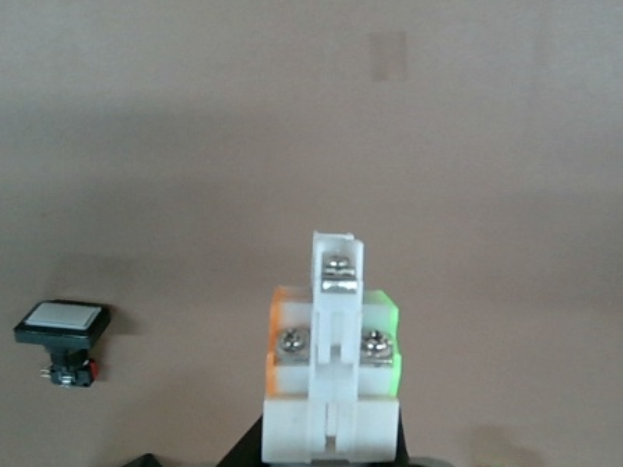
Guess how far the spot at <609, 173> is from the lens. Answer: Roughly 13.6 in
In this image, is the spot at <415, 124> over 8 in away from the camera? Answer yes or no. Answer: Yes
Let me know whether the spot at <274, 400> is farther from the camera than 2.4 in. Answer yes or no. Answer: Yes
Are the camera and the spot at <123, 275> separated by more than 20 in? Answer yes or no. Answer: No
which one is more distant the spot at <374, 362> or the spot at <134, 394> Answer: The spot at <134, 394>
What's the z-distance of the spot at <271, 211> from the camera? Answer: Roughly 14.5 in
